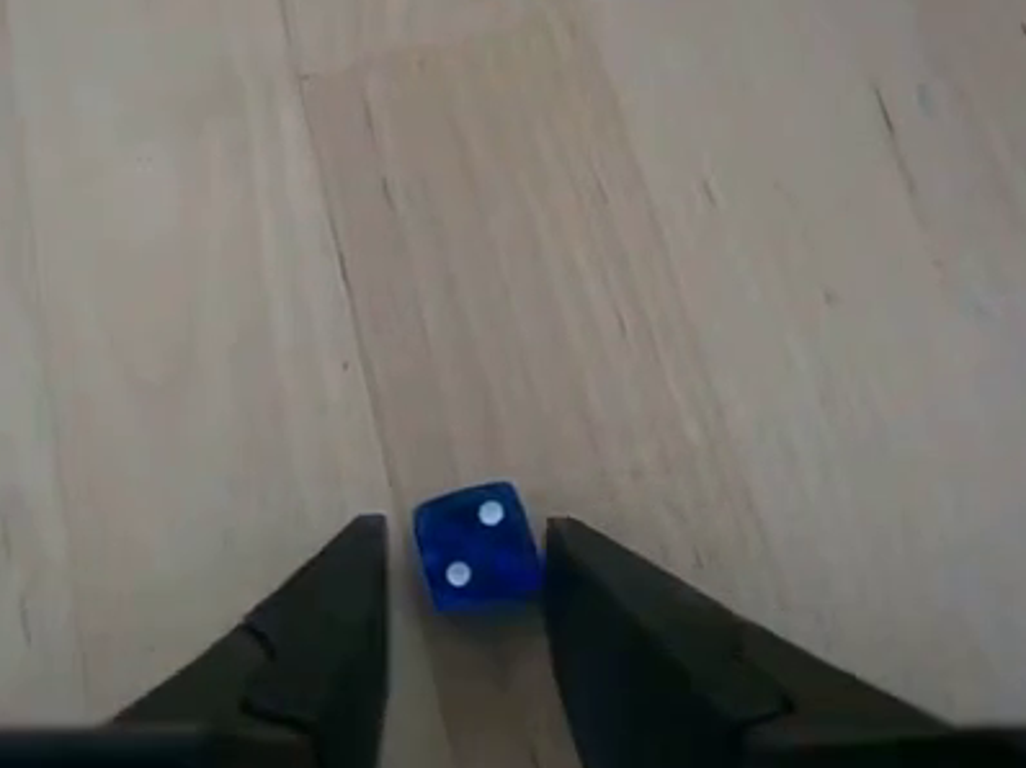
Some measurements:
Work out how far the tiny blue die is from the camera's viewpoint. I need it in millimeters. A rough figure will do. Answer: 102 millimeters
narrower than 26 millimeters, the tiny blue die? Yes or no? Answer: yes
